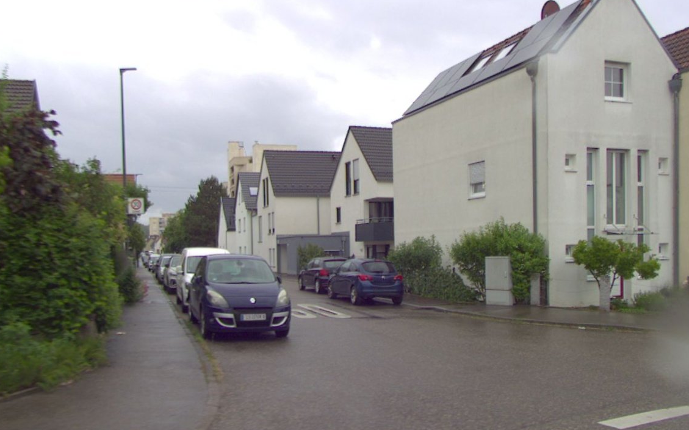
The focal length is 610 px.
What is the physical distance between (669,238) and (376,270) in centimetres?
989

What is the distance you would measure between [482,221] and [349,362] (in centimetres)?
1409

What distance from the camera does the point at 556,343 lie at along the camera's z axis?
1154 centimetres

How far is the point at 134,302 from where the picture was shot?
17718 mm

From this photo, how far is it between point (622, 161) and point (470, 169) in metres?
5.21

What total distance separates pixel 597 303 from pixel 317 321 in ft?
27.6

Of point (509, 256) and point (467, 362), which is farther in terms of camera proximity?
point (509, 256)

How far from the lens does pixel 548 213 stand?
19053 mm

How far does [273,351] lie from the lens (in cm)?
1008

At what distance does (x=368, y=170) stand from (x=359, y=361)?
2979 centimetres

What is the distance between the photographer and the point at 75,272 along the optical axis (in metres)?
8.24

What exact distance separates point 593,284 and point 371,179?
65.7 ft

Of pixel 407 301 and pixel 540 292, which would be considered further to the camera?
pixel 407 301

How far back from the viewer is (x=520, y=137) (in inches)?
798

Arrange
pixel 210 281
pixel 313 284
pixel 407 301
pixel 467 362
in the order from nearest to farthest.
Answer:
1. pixel 467 362
2. pixel 210 281
3. pixel 407 301
4. pixel 313 284

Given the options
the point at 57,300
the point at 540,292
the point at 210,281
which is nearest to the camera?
the point at 57,300

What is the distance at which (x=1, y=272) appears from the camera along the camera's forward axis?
786cm

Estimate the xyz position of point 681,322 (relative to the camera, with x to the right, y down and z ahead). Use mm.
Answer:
(9081, 2821, 16756)

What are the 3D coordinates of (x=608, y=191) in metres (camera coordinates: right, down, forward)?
(8.32, -0.69, 19.82)

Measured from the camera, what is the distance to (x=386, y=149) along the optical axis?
39663 mm

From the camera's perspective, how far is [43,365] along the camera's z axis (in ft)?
22.2

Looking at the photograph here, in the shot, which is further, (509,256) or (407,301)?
(407,301)

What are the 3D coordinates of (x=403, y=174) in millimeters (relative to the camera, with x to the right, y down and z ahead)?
(2591, -1703, 27408)
